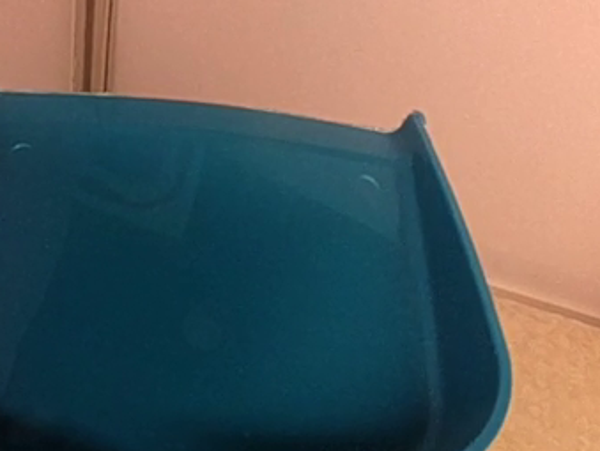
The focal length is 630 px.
pixel (202, 45) vs pixel (363, 404) nearer ... pixel (363, 404)
distance between pixel (305, 253) and pixel (335, 356) ... 2.5 cm
more distant of pixel (326, 317) / pixel (462, 117) ... pixel (462, 117)
pixel (161, 290) z-depth ... 12.3 cm
estimated depth of pixel (305, 253) ... 13.9 cm
pixel (335, 356) z-depth ... 12.8 cm
pixel (202, 45) / pixel (363, 404) distance ... 49.3 cm
